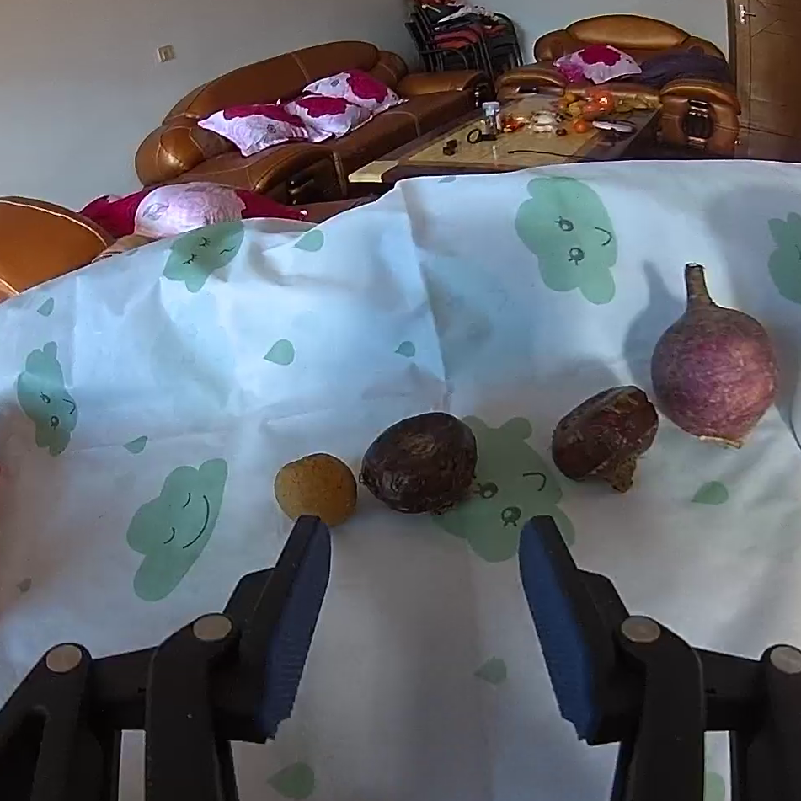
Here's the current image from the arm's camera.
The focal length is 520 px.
Which way the yellow fruit near (319,486) moves to reach the purple fruit near (712,368), left or right in the image: right.
With the purple fruit near (712,368) as the reference, the dark wrinkled fruit near (417,467) lies to the left in the picture.
